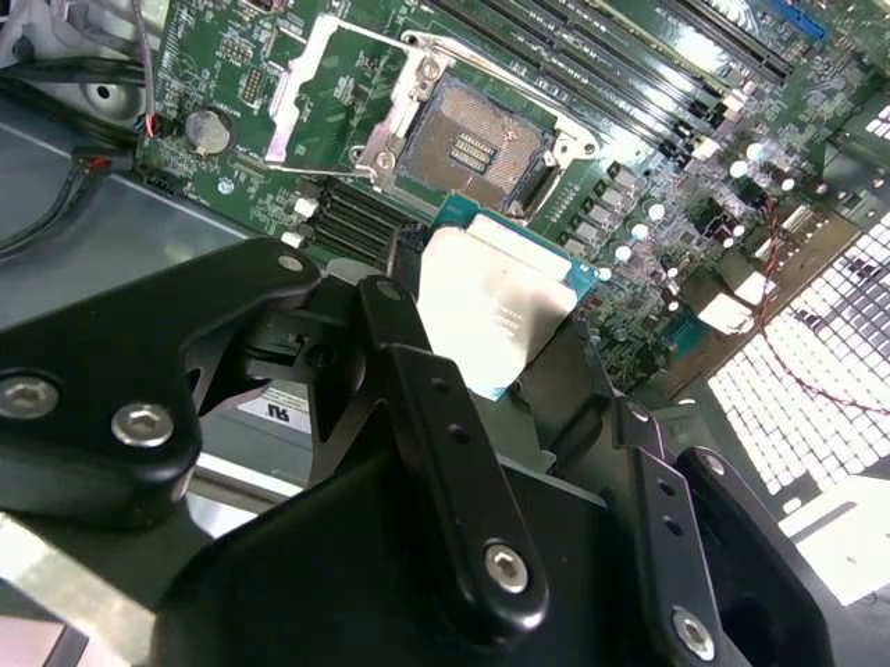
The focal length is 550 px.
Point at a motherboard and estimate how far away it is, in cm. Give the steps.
Position in the image: (634, 131)
Edges: (182, 194), (822, 194)
Apparent size = 822 − 182 = 640 px
True size ≈ 31.3 cm
Depth = focal length × true size ÷ apparent size = 550 × 31.3 ÷ 640 = 26.9 cm
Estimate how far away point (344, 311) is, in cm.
10.9
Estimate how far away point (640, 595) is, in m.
0.07
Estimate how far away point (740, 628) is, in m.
0.09
